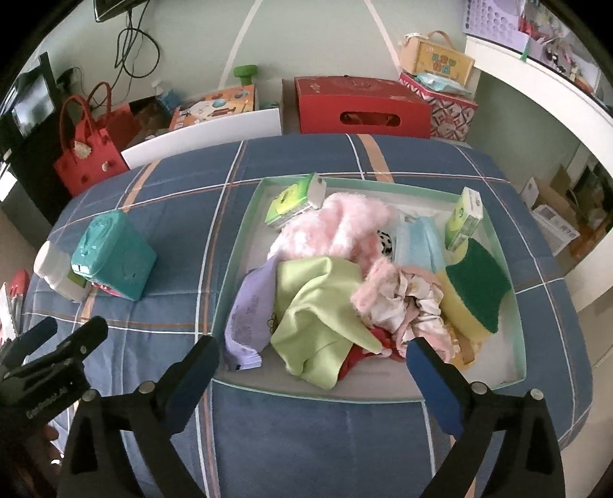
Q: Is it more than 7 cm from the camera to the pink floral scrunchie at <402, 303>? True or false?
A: True.
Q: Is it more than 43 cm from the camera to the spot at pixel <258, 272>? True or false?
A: False.
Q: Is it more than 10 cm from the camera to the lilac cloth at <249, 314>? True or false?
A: True.
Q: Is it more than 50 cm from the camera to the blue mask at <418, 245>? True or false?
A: False.
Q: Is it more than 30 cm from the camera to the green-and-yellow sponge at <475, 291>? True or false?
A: False.
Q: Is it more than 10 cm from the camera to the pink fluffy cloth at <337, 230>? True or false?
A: True.
